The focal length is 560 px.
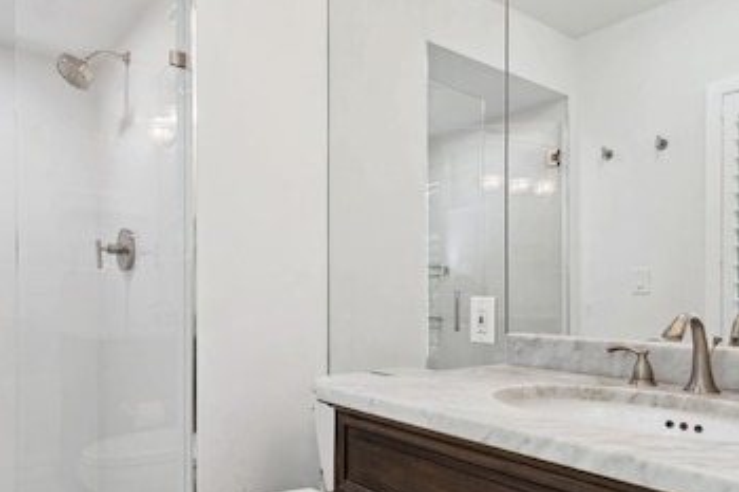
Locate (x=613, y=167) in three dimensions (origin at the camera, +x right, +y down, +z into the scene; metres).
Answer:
(0.58, -0.18, 1.44)

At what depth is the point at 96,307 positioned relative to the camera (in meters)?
2.12

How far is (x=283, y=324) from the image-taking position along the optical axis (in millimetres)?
1924

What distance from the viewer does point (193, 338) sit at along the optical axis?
1724 millimetres

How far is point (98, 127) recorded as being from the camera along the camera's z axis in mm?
2105

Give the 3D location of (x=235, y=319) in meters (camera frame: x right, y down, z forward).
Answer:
(-0.45, 0.25, 1.81)

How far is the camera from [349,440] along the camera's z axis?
1047 millimetres

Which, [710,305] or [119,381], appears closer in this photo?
[710,305]

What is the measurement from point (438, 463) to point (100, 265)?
170 centimetres

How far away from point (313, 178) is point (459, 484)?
143cm

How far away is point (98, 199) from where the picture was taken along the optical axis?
6.88ft

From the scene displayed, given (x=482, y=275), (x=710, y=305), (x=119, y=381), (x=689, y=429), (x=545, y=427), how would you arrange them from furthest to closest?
1. (x=119, y=381)
2. (x=482, y=275)
3. (x=710, y=305)
4. (x=689, y=429)
5. (x=545, y=427)

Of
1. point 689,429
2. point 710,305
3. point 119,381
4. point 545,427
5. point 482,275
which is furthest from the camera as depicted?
point 119,381

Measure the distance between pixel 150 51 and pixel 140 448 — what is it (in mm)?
1409

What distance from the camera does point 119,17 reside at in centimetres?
205

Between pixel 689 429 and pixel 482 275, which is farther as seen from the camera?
pixel 482 275

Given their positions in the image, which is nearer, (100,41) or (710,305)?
(710,305)

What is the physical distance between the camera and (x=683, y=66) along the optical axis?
1336 mm

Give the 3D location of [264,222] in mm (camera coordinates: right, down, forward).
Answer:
(-363, -70, 1923)

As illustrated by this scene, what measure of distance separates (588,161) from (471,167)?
41 centimetres

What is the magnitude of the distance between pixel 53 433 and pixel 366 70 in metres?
1.85

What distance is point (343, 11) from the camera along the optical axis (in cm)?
216

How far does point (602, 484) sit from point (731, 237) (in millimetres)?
805
